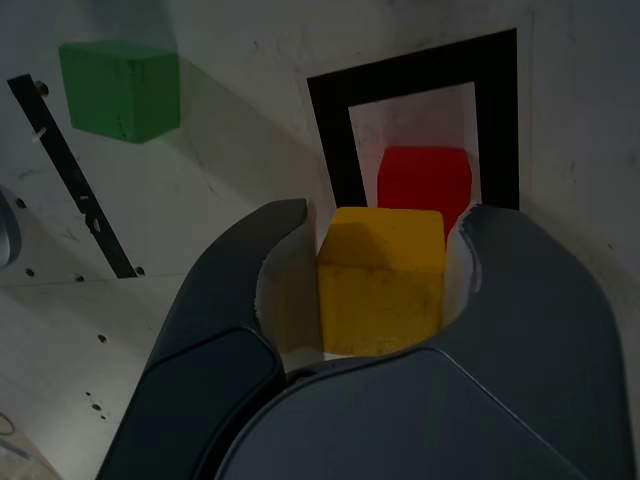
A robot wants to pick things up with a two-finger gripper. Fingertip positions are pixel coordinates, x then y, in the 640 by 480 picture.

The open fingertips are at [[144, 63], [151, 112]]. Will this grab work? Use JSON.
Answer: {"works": false, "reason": "too_narrow"}

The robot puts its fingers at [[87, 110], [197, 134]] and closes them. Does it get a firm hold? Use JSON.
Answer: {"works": true}

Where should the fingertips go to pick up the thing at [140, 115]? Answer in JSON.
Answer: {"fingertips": [[129, 17], [144, 145]]}

